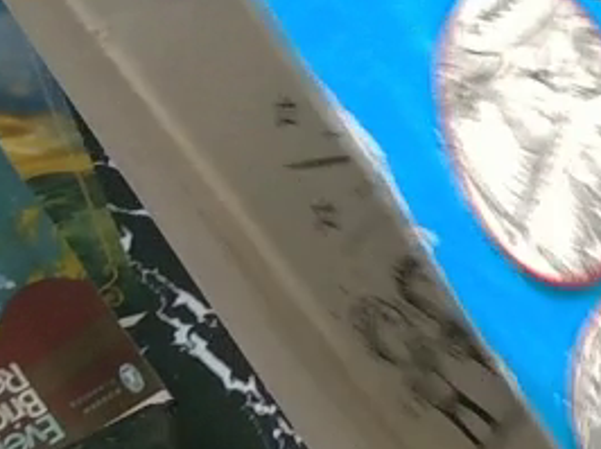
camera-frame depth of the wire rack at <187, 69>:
not in the image
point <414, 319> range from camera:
128 millimeters
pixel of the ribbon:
no ribbon in view
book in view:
yes
